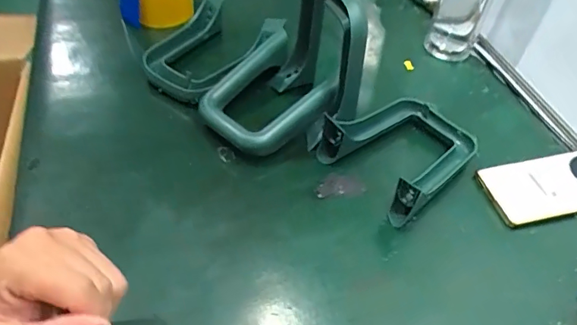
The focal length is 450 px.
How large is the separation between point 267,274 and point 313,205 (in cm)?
9.2

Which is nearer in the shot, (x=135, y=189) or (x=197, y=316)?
(x=197, y=316)

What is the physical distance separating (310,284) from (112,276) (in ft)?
0.59

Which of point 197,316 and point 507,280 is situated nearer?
point 197,316

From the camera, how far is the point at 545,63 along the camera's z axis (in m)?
0.61

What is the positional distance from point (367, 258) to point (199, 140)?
0.23 meters

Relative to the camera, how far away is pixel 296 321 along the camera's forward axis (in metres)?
0.38

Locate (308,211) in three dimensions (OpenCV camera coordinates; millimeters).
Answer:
(20, 48, 452)

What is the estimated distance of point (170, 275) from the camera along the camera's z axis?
39.2 centimetres

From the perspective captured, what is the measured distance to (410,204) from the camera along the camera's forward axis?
17.60 inches

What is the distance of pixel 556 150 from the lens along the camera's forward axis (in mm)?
543

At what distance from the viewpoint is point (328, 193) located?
0.47 metres

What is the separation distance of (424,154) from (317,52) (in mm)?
180

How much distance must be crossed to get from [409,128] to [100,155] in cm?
35.0

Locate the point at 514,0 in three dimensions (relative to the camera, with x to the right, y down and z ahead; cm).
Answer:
(31.4, -22.5, 63.2)

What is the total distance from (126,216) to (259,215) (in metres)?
0.13

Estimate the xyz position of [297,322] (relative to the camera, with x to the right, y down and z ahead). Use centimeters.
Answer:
(0.7, 13.2, 37.4)

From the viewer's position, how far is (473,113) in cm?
58.1

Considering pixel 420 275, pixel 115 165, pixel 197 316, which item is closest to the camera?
pixel 197 316

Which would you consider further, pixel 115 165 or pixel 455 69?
pixel 455 69

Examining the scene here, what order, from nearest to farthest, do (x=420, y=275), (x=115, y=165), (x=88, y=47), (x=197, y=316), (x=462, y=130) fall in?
(x=197, y=316), (x=420, y=275), (x=115, y=165), (x=462, y=130), (x=88, y=47)

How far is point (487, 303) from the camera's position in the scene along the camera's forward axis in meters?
0.40

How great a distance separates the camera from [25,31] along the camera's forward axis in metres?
0.59
